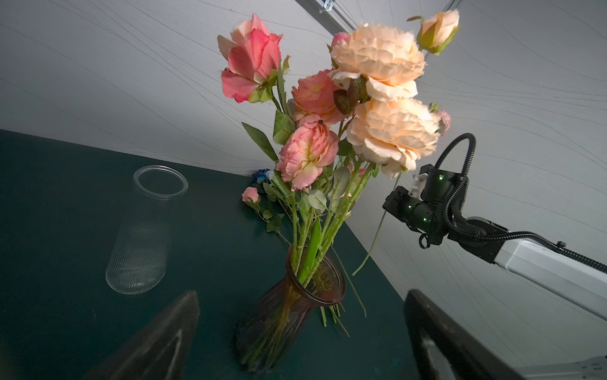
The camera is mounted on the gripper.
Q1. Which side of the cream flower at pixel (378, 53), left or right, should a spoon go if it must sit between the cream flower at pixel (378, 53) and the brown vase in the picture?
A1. left

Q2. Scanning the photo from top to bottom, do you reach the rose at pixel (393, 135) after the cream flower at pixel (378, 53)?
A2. yes

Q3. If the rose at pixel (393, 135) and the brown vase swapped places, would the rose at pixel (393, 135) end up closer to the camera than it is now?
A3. no

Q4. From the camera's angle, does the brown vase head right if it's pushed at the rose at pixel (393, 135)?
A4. yes

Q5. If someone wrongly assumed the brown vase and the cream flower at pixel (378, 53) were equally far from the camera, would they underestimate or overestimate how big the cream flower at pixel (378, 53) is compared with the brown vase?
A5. overestimate

